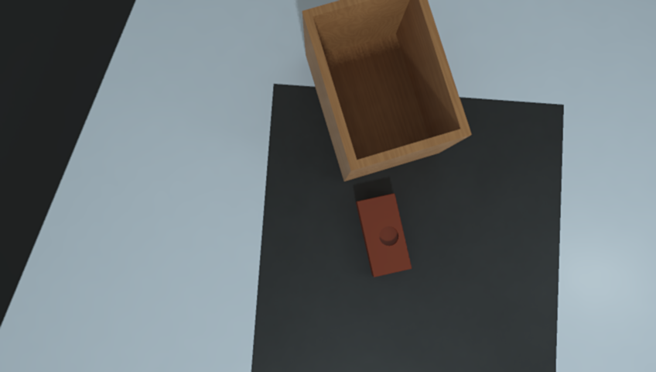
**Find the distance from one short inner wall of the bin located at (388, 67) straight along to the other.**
about 14.3 centimetres

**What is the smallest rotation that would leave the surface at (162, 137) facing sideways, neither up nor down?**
about 90°

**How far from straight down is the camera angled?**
about 4°

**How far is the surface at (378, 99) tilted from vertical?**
about 90°

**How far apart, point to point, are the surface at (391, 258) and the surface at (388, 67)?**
about 22.4 centimetres

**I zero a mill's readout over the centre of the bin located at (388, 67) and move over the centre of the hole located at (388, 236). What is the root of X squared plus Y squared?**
about 15.8 centimetres

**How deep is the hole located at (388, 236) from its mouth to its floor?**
about 0.5 centimetres

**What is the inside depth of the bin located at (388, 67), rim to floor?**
about 11.1 centimetres

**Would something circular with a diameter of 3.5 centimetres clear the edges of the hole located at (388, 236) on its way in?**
no

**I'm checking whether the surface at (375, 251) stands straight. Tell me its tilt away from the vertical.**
about 90°

